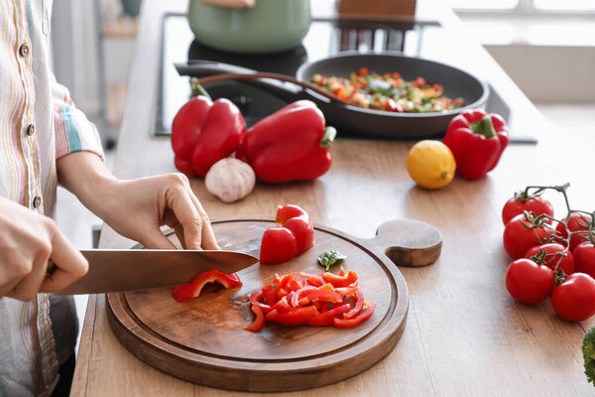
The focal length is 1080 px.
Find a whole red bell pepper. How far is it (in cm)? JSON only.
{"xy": [289, 144], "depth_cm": 129.1}
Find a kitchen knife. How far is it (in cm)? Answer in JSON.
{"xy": [149, 269], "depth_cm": 102.1}
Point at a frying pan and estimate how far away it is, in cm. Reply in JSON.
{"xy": [360, 114], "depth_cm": 140.0}
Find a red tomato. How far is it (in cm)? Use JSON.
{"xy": [524, 235], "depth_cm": 113.0}
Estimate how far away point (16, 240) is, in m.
0.856
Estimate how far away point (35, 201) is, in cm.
107.7
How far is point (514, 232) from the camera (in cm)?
113.7
